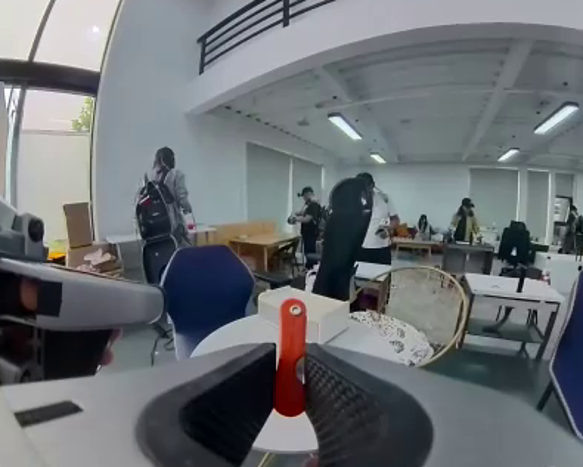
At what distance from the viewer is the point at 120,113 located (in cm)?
212.4

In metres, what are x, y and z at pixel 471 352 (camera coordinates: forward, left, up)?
(1.280, -1.355, -0.892)

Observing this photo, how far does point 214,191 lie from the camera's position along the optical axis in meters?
3.411

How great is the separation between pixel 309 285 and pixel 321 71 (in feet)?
7.081

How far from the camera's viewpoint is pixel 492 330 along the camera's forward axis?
4.006 feet

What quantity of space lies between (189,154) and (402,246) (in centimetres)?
494.8

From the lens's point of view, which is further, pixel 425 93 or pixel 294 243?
pixel 294 243

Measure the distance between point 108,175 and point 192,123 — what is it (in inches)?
55.62

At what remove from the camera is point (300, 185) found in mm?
5209

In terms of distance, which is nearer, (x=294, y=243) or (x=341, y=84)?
(x=341, y=84)

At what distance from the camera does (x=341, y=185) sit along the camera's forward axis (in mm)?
1015

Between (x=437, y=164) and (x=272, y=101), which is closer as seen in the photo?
(x=272, y=101)

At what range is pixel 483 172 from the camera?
413.8cm

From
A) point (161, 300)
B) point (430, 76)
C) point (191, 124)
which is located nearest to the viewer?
point (161, 300)

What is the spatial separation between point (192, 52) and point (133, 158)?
1.913 metres

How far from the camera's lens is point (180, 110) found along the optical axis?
108.89 inches

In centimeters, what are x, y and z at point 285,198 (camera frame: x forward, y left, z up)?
(487.8, 13.2, 76.9)

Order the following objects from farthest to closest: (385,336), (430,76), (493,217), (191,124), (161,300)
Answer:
1. (493,217)
2. (191,124)
3. (430,76)
4. (385,336)
5. (161,300)

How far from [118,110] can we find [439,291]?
5.093m

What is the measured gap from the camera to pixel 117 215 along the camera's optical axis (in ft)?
7.493

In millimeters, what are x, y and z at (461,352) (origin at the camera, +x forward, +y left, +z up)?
(1312, -1278, -893)

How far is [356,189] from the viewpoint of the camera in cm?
103.8

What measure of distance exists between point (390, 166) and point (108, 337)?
6.096 metres
